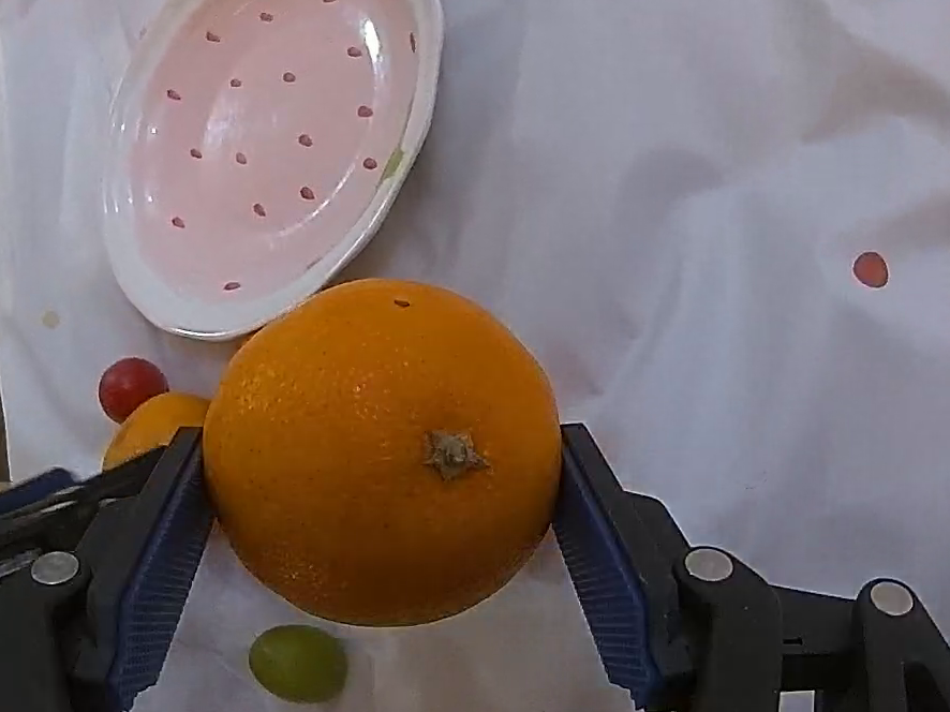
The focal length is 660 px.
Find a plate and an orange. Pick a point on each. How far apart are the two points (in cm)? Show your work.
Plate: pixel (273, 100), depth ≈ 29.5 cm
Orange: pixel (381, 434), depth ≈ 9.4 cm
Gap in the image plane ≈ 11.3 cm
Depth gap = 29.5 − 9.4 = 20.1 cm
Straight-line distance = √(gap in the image plane² + depth gap²) = √(11.3² + 20.1²) = 23.1 cm
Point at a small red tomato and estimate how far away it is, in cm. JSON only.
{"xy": [130, 381], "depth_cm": 27.0}
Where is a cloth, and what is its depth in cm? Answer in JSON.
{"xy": [845, 144], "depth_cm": 14.8}
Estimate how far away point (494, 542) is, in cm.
9.4
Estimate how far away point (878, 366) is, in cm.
12.7
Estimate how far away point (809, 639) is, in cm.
6.1
